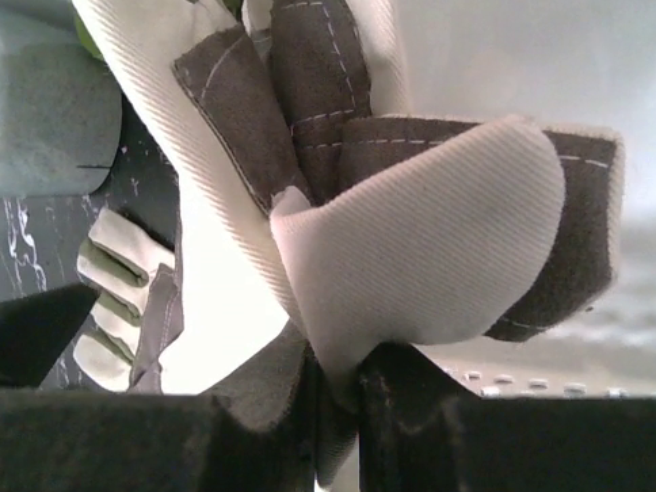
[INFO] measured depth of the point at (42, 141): 0.409 m
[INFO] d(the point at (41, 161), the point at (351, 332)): 0.403 m
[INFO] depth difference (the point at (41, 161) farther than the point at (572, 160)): 0.340 m
